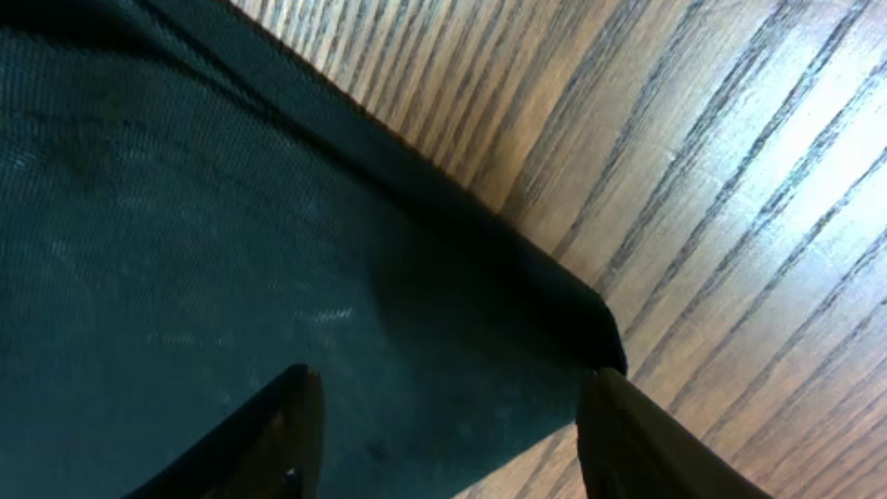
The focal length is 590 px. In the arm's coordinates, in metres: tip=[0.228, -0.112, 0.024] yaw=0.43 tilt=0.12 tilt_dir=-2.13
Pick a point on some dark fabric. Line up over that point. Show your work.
Dark fabric: at (159, 230)
Going straight down, the gripper lands at: (463, 283)
Error right in the image ≈ -0.065 m
Error up in the image ≈ 0.007 m
Image right, in the arm's axes = (cos(yaw), sin(yaw)) = (cos(0.43), sin(0.43)) = (0.909, 0.417)
Image up, in the arm's axes = (-sin(yaw), cos(yaw)) = (-0.417, 0.909)
Move = error right * image right + error up * image up = -0.065 * (0.909, 0.417) + 0.007 * (-0.417, 0.909) = (-0.062, -0.021) m
New position = tip + move = (0.228, -0.112) + (-0.062, -0.021) = (0.166, -0.133) m
Length of the move = sqrt((-0.062)^2 + (-0.021)^2) = 0.065 m
Lined up before the move (within 0.02 m)? 0.065 >= 0.02, so no
